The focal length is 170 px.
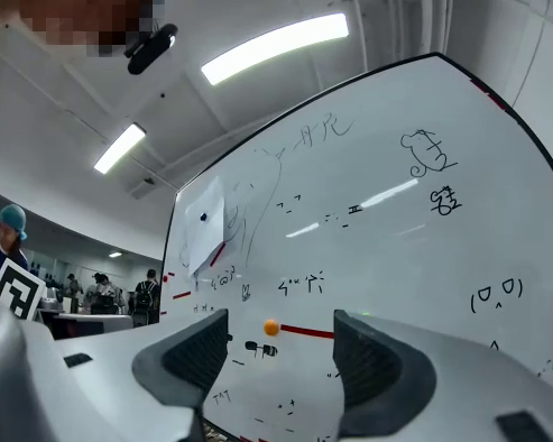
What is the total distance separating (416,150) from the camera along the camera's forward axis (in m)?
0.245

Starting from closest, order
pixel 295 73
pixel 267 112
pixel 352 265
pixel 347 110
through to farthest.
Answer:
1. pixel 352 265
2. pixel 347 110
3. pixel 295 73
4. pixel 267 112

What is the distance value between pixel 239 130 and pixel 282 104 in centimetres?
73.8

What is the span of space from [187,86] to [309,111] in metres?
2.406

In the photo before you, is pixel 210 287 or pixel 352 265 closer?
pixel 352 265

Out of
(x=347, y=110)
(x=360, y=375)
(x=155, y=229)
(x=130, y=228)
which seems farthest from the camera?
(x=155, y=229)

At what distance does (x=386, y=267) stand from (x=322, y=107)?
1.454 ft

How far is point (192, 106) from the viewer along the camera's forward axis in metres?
2.059

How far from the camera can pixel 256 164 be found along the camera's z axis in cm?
49.2

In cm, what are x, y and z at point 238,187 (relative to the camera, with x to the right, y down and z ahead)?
(-11.5, -10.0, 50.1)

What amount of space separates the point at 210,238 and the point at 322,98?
0.542 meters

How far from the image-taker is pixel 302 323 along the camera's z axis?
0.260 m

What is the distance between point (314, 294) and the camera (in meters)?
0.268

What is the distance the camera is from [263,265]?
352 millimetres

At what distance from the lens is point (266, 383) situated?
245 mm

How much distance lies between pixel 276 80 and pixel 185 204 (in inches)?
81.68

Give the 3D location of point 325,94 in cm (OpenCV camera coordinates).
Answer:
(14.6, -38.0, 43.3)

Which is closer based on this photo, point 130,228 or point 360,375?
point 360,375

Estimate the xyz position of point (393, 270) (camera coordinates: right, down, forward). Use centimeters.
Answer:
(17.2, 7.2, 21.3)

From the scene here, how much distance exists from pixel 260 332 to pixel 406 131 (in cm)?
49.3

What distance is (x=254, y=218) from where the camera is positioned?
416 millimetres

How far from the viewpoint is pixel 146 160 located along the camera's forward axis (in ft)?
9.160

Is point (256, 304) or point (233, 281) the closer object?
point (256, 304)
